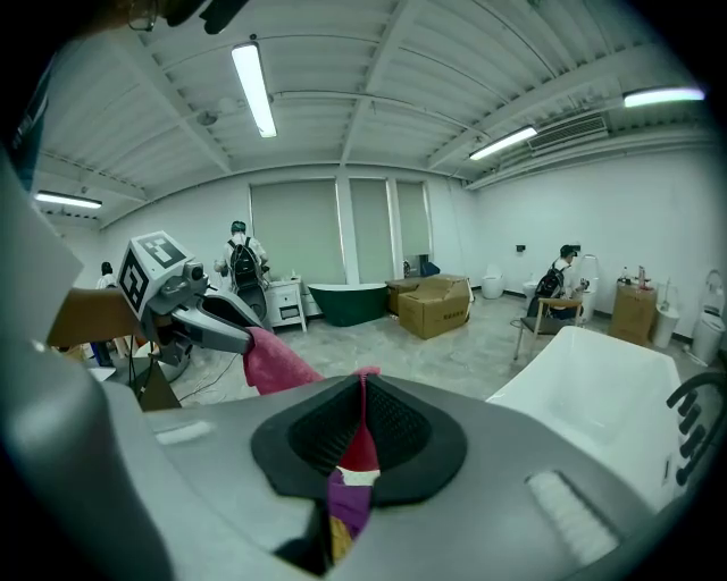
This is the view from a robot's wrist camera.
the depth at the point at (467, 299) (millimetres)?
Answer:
2141 millimetres
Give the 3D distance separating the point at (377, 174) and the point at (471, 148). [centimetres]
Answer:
191.4 centimetres
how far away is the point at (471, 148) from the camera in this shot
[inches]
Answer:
91.4 inches
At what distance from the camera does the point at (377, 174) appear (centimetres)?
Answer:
309.5 centimetres
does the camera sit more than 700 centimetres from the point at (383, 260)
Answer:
No
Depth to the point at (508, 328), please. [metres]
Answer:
1.911 metres
